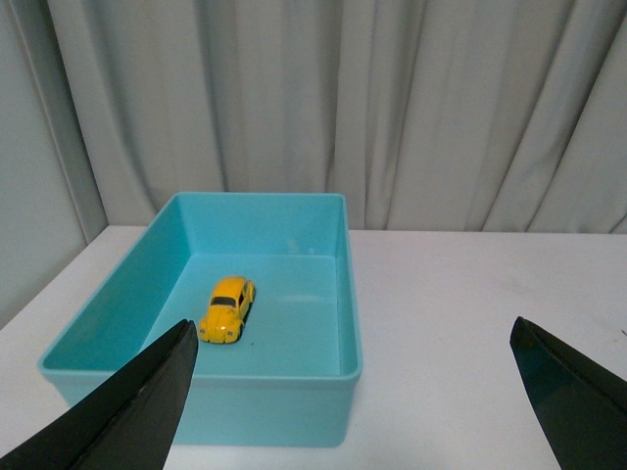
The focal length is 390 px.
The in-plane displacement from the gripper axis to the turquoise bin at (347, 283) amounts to 2 cm right and 15 cm down.
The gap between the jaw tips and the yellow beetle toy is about 34 cm.
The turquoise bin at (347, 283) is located 27 cm from the end effector's fingertips.
